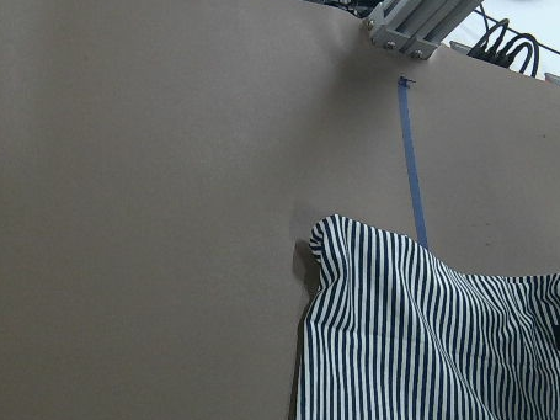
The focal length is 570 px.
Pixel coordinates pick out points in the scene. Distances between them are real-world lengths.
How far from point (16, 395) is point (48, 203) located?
0.116 meters

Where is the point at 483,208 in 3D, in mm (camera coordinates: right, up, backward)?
(187, 1, -523)

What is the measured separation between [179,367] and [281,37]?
29.4cm

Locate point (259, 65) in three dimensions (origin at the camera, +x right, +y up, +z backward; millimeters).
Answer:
(-17, 119, -477)

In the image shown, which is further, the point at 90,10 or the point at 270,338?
the point at 90,10

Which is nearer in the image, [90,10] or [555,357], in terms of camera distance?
[90,10]

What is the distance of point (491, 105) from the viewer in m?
0.589

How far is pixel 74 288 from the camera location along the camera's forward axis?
34.5 centimetres

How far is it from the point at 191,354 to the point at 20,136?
0.176m

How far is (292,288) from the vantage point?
0.407 m

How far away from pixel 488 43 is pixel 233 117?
474mm

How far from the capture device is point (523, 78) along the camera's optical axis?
2.078 feet

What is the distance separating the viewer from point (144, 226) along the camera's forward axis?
379mm

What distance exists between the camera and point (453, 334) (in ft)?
1.455

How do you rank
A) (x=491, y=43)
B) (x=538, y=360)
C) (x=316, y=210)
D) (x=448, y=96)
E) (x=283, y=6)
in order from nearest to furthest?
(x=316, y=210) < (x=538, y=360) < (x=283, y=6) < (x=448, y=96) < (x=491, y=43)

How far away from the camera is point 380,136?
0.504m

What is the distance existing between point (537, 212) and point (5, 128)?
0.467 metres

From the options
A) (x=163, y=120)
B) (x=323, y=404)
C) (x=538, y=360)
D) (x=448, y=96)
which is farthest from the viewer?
(x=448, y=96)

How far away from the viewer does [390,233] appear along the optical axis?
1.439 feet

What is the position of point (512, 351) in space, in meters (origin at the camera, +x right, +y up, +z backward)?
(0.191, -0.116, -0.464)

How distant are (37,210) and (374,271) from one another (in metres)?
0.234

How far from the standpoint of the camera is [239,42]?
0.477 metres
